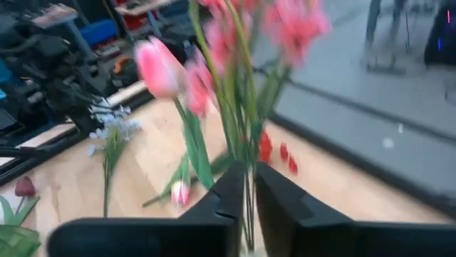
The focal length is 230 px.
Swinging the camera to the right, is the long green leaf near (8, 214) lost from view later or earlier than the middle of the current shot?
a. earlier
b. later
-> a
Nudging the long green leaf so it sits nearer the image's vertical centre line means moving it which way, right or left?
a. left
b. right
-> b
